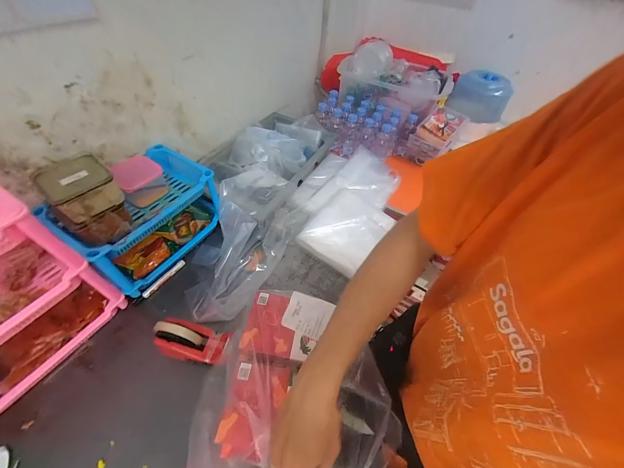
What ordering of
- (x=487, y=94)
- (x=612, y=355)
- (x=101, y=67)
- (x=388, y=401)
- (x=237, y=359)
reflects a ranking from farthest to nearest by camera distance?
1. (x=487, y=94)
2. (x=101, y=67)
3. (x=237, y=359)
4. (x=388, y=401)
5. (x=612, y=355)

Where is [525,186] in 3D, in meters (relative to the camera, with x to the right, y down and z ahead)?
(0.188, -0.042, 0.231)

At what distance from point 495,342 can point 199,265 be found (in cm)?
65.5

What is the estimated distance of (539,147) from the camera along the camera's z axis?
0.744 ft

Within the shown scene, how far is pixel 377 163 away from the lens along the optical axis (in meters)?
0.984

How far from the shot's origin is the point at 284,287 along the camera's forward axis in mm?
685

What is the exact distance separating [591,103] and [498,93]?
1.014m

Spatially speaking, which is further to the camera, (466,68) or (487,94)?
(466,68)

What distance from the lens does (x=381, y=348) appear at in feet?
1.502

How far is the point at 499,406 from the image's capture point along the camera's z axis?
229 millimetres

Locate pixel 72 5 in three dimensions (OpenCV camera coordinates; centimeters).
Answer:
(-39.3, -37.5, 43.1)

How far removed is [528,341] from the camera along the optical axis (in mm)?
215

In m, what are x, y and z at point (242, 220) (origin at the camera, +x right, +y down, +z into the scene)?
(-0.186, -0.036, 0.700)

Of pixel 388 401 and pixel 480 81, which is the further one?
pixel 480 81

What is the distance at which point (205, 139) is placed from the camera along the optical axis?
0.839m

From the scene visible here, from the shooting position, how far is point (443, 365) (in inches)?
13.30

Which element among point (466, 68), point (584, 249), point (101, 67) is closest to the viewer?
point (584, 249)

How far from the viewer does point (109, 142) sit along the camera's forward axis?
1.943 feet

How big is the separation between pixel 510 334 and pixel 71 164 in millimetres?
717

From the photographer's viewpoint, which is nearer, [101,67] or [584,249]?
[584,249]

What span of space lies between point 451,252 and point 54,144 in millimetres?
736

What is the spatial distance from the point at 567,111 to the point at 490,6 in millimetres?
1264

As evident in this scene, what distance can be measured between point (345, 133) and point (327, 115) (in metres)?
0.107
